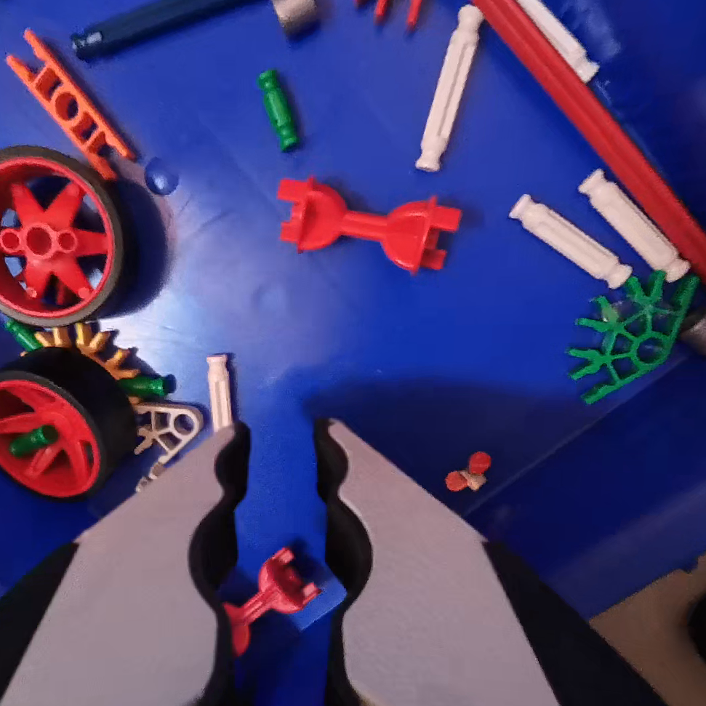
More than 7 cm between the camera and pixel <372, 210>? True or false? True.
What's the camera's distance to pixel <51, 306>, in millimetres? Somewhere near 164 mm.
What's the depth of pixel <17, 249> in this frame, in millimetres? 148 mm.
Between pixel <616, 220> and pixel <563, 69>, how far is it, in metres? Just about 0.035 m.
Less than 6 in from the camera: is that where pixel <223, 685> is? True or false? True.
